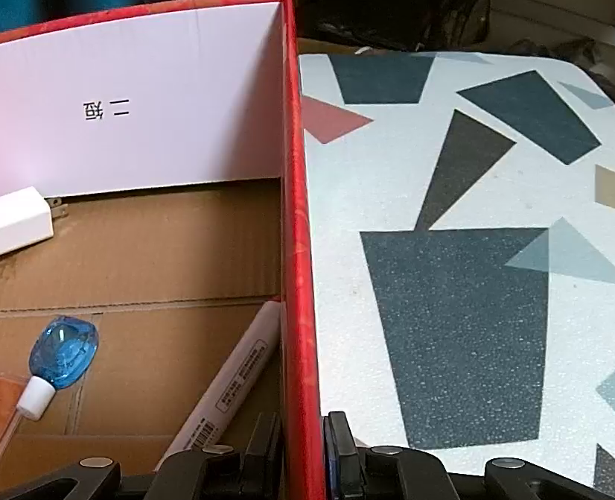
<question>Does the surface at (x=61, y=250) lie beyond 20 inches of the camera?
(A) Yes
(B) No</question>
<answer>(B)</answer>
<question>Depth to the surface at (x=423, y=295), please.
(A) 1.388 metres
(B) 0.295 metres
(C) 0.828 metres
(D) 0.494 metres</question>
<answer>(B)</answer>
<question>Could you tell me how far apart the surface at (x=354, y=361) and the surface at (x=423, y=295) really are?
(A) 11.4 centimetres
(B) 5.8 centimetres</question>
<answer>(B)</answer>
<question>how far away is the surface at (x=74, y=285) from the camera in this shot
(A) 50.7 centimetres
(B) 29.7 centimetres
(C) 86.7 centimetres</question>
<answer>(B)</answer>
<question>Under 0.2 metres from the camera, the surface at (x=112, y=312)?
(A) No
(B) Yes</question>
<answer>(A)</answer>
